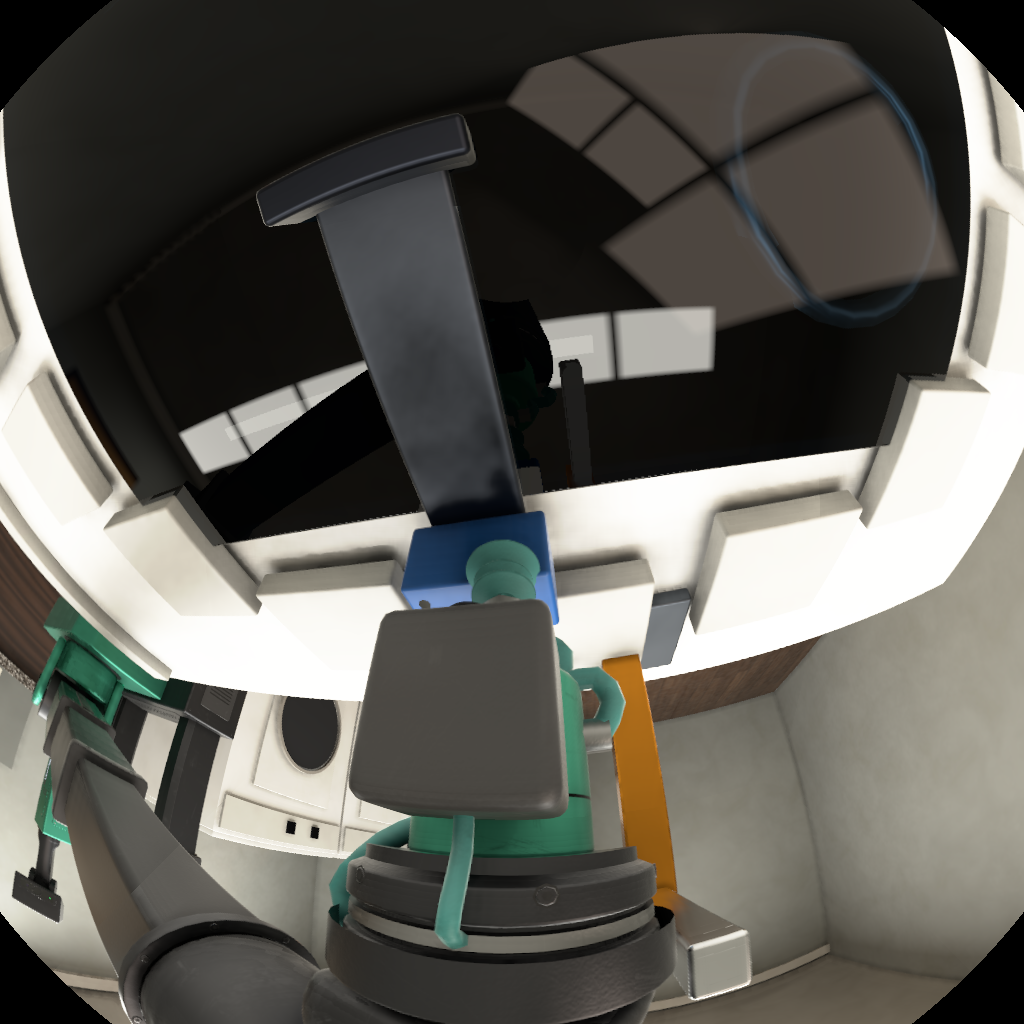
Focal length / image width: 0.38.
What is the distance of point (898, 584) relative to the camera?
24.4 cm

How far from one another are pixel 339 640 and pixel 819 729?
381.4 centimetres

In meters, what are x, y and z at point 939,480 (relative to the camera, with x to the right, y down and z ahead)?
(0.256, -0.019, 0.133)

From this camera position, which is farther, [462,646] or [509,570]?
[509,570]

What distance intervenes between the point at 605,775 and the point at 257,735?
3.046 meters

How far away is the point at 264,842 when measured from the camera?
3.036 ft

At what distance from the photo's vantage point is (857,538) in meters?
0.195

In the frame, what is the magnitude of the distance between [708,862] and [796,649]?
2032 millimetres

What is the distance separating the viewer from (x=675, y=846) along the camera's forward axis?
2.307 m

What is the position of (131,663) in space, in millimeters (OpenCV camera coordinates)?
(-742, 296, 463)

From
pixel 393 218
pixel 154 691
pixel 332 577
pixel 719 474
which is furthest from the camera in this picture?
pixel 154 691

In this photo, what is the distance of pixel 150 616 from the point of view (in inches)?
10.15

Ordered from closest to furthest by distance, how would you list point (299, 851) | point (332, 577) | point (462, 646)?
point (462, 646) < point (332, 577) < point (299, 851)

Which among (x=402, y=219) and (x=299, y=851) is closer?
(x=402, y=219)

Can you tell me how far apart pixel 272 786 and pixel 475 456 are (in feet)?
5.796

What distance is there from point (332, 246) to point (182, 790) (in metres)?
0.911

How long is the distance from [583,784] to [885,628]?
2.895m

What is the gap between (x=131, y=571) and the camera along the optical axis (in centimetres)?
21.1

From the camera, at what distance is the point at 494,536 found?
147 millimetres

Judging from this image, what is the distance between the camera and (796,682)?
8.861 ft

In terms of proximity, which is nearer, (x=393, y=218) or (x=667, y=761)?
(x=393, y=218)

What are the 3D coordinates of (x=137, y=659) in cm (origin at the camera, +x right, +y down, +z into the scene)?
(-46.9, 18.5, 30.5)

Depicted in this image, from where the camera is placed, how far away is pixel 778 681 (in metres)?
2.915
